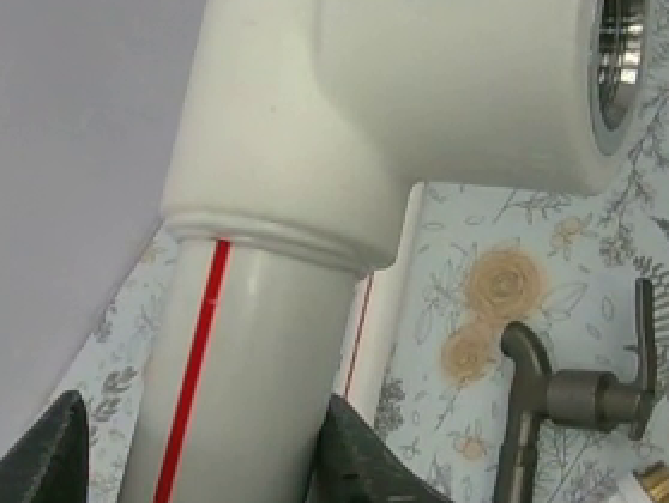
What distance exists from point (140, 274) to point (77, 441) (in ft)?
1.783

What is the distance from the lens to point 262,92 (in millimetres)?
122

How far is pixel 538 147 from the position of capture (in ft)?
0.374

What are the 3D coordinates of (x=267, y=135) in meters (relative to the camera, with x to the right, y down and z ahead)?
(-0.009, -0.015, 0.121)

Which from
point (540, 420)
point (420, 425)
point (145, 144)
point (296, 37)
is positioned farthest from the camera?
point (145, 144)

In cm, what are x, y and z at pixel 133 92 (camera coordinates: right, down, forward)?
(-13.0, -10.2, 59.9)

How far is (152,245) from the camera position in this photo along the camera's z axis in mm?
664

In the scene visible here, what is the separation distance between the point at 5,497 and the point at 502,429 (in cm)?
42.6

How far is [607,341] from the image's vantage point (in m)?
0.488

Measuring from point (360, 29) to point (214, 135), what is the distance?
2.3 cm

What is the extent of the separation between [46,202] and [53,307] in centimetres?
8.5

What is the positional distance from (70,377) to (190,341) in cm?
57.9

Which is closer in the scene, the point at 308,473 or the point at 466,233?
the point at 308,473

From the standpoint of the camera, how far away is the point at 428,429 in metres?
0.522

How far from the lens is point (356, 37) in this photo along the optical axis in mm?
118

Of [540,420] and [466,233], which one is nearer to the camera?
[540,420]

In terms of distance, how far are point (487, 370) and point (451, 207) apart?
0.321 ft

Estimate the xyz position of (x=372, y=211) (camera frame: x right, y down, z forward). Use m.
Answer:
(0.005, -0.005, 0.126)

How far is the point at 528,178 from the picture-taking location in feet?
0.397

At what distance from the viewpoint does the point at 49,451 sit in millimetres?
116

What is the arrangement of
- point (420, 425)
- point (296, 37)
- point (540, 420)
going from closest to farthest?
point (296, 37) < point (540, 420) < point (420, 425)

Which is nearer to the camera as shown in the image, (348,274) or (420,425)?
(348,274)

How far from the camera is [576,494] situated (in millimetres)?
472
